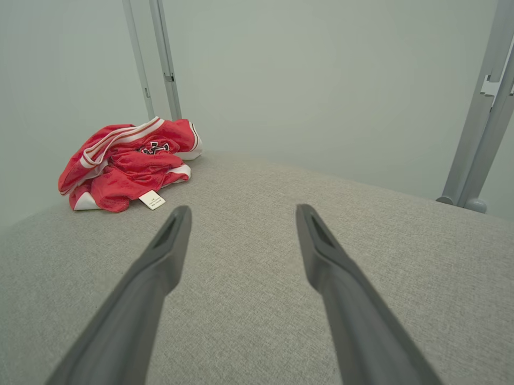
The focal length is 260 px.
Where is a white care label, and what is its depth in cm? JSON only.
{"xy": [154, 201], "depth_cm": 41.0}
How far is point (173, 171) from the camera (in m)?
0.46
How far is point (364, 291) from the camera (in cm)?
6.9
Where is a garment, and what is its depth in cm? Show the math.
Pixel: (128, 162)
Edges: (61, 193), (195, 130)
Size in the image = √((195 − 61)² + (193 − 130)²) = 148 px
Physical size ≈ 25.8 cm
Depth = focal length × physical size ÷ size in the image = 260 × 25.8 ÷ 148 = 45.3 cm
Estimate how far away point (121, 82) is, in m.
0.94
